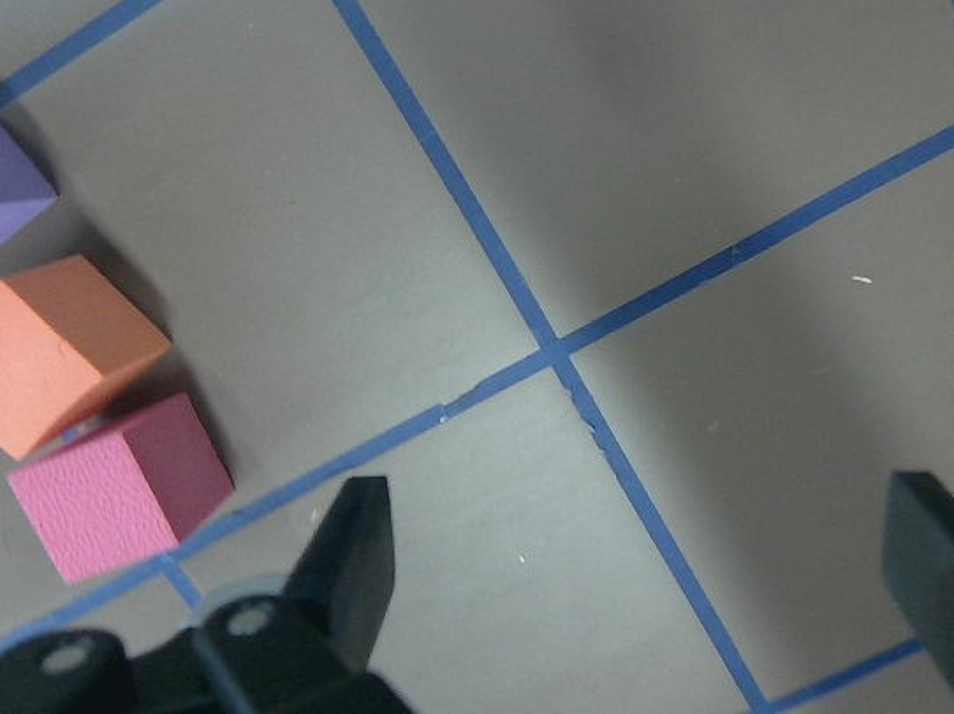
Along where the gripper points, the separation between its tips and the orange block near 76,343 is 7.5 in.
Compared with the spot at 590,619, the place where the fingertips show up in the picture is higher.
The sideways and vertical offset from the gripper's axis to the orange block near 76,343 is 9.2 in left and 1.0 in down.
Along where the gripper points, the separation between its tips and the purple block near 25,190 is 8.8 in.
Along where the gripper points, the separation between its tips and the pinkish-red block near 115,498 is 7.4 in.
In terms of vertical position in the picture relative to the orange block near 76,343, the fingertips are further down.
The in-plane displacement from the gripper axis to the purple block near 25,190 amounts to 10.6 in left and 1.5 in up.
